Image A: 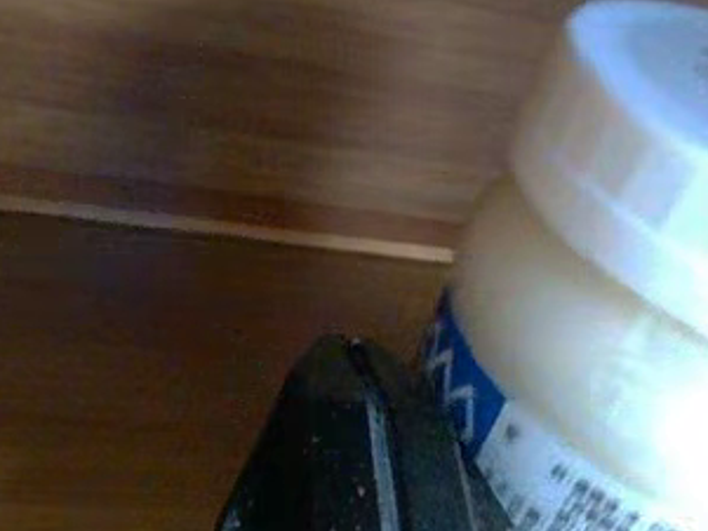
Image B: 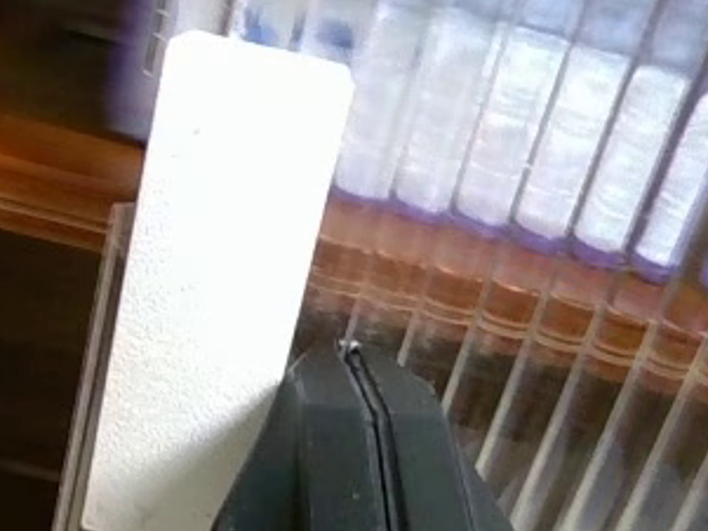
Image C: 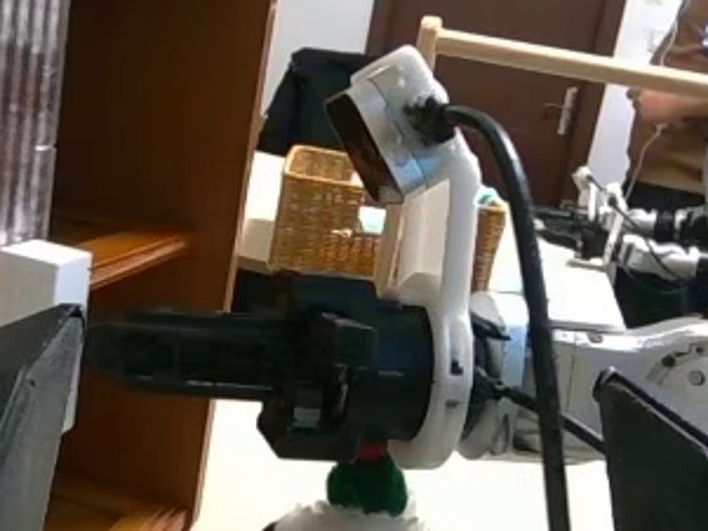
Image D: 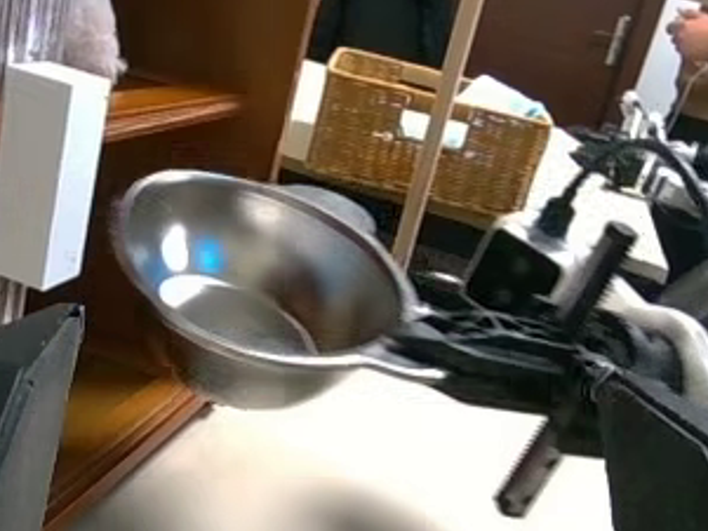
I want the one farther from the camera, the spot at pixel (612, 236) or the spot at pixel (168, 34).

the spot at pixel (168, 34)

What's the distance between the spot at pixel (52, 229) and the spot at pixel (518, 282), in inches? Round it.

approximately 9 inches

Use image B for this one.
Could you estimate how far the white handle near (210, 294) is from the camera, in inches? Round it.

approximately 4 inches

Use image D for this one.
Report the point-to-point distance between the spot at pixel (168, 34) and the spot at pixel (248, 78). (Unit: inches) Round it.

approximately 2 inches

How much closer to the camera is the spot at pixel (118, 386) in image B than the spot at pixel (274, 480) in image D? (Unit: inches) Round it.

14 inches

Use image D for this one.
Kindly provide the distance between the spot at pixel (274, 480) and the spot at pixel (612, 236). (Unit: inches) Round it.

approximately 8 inches

